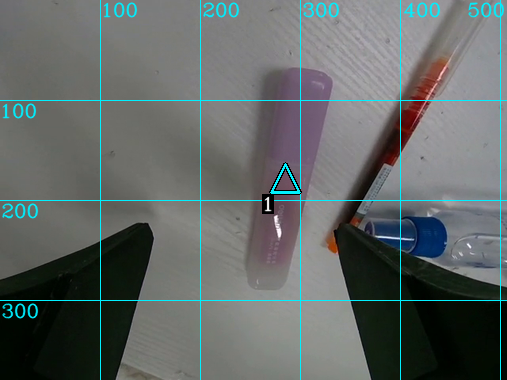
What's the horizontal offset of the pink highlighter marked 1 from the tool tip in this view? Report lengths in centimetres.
2 cm right
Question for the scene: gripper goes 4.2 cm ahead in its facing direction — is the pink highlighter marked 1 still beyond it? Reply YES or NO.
NO
